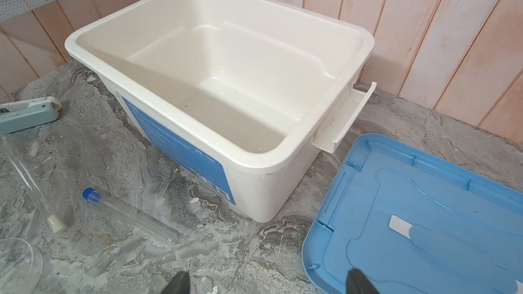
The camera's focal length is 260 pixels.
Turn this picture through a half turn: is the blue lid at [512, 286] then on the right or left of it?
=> left
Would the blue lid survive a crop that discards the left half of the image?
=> yes
